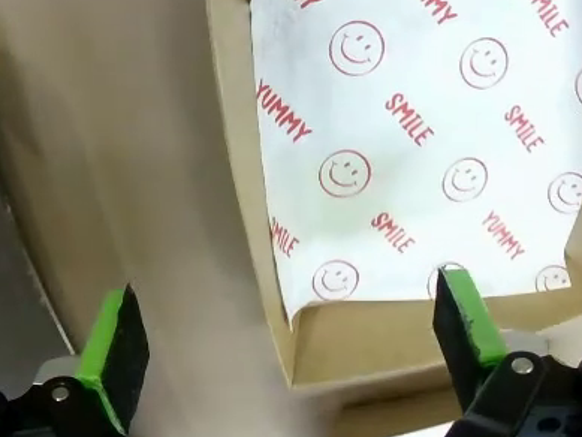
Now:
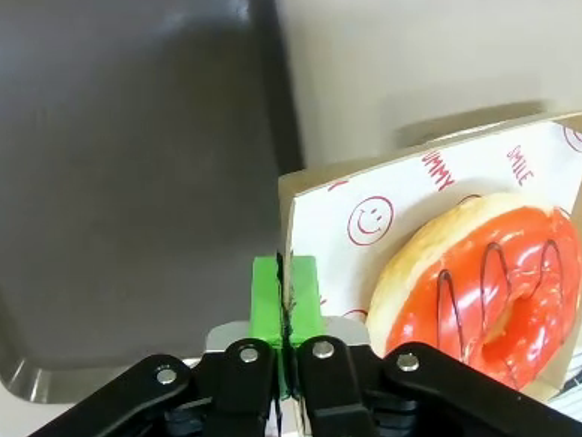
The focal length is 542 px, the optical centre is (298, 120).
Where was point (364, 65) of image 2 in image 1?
[234, 326]
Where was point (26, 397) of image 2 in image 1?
out of view
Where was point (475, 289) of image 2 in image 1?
out of view
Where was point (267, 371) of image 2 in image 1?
on the gripper
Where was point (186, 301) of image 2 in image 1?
out of view
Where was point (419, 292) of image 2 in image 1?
out of view
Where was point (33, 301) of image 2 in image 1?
out of view
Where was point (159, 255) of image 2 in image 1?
out of view
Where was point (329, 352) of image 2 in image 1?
on the gripper
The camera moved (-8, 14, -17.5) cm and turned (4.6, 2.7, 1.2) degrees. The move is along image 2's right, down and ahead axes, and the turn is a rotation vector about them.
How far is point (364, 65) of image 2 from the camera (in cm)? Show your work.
Same point in image 1: (234, 326)
Lens distortion: too large to triangulate
Estimated depth ≈ 37.6 cm
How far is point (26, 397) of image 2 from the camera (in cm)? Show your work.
Same point in image 1: out of view, so can't triangulate
Estimated depth ≈ 38.7 cm
